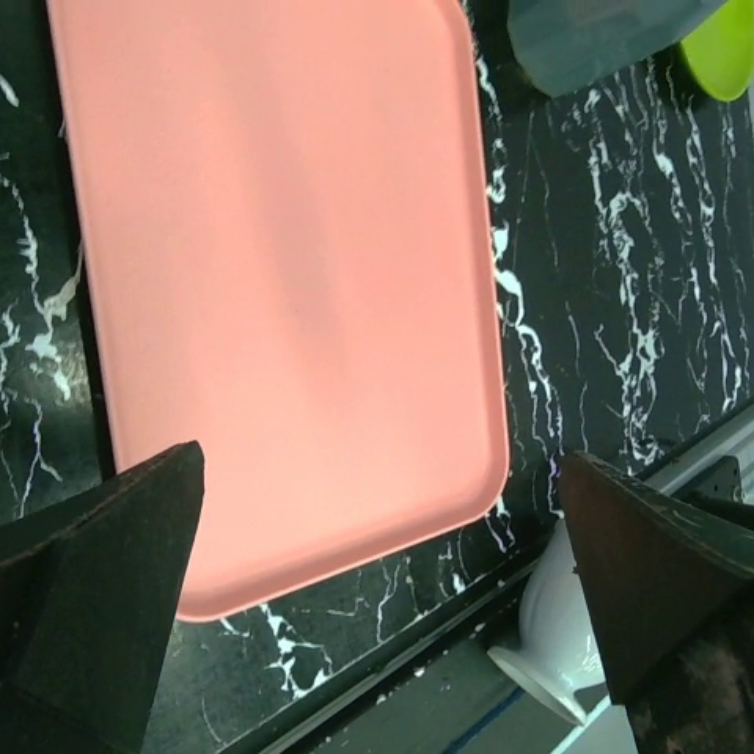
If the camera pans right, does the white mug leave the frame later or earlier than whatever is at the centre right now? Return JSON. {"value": "later"}
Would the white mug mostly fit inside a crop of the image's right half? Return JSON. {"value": "yes"}
